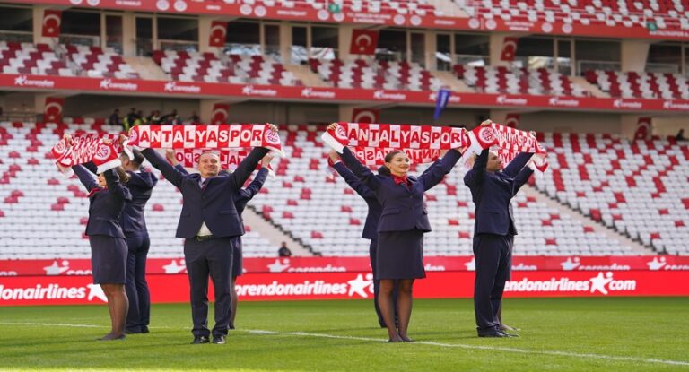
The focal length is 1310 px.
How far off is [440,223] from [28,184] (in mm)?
11674

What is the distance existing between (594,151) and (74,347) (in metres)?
33.1

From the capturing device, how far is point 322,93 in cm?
4075

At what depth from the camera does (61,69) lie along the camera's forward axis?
38.1 meters

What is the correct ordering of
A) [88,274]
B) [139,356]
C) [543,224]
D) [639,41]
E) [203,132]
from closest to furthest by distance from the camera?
[139,356]
[203,132]
[88,274]
[543,224]
[639,41]

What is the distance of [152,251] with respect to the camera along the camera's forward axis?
3350 cm

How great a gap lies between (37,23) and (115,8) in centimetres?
268

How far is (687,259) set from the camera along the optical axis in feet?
114

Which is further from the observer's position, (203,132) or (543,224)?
(543,224)

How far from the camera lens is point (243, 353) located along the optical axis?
1226 cm

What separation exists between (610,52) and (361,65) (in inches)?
403

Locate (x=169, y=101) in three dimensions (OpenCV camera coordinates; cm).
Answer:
(-563, -271, 4197)

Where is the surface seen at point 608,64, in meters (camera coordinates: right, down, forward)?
(9.60, -4.44, 47.53)

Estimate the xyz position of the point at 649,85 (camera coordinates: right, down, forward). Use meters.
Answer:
(10.88, -3.58, 46.56)

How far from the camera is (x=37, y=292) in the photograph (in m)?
26.8

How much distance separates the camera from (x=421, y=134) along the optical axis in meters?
15.2

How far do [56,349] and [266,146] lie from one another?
2917 millimetres

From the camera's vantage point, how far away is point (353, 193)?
39.2 meters

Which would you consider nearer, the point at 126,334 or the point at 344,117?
the point at 126,334

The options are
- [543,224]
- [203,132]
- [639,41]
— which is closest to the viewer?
[203,132]

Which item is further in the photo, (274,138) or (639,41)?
(639,41)

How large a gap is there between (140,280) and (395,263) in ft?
12.0

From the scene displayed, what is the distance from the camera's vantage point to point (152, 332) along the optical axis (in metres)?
15.6
